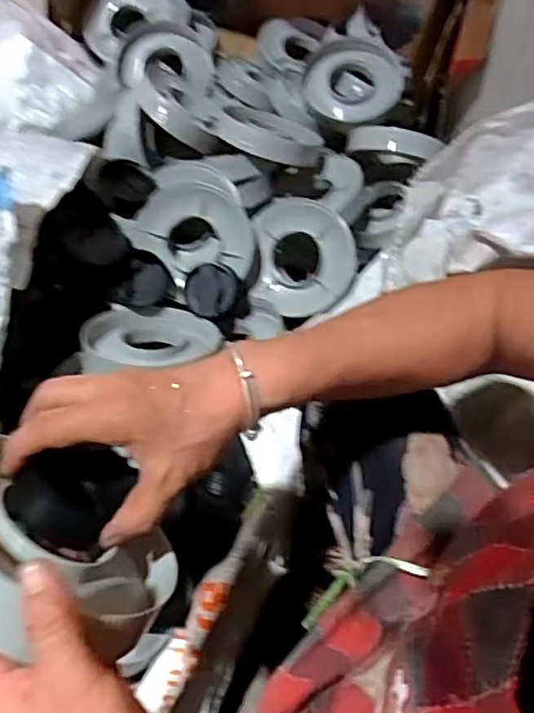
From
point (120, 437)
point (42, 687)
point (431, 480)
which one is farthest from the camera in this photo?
point (431, 480)

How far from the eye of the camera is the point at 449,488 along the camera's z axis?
0.490 m

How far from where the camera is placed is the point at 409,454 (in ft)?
1.629

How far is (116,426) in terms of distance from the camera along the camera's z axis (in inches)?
12.85

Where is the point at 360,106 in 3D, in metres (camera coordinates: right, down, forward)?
(0.154, -0.411, 0.951)

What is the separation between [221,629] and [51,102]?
0.996 metres

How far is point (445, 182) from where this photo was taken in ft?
2.694

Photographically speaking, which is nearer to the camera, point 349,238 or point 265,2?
point 349,238

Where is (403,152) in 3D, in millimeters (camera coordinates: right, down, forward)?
(206, -306, 871)

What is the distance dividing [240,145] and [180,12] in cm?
59.7

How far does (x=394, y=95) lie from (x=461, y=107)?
4.98 inches

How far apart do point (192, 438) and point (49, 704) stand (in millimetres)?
135

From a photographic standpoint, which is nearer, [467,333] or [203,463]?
[203,463]

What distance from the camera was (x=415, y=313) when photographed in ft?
1.272

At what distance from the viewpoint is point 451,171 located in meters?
0.814

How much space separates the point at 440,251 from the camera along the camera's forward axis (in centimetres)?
77.4

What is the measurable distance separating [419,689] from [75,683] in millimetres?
143

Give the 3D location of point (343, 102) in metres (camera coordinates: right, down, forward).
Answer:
(0.126, -0.418, 0.955)

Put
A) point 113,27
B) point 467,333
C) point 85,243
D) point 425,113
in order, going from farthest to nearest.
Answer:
point 113,27
point 425,113
point 85,243
point 467,333

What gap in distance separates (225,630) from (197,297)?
1.283 ft

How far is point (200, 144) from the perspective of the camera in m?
0.877

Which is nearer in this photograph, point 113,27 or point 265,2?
point 113,27

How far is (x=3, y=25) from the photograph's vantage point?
1102 mm
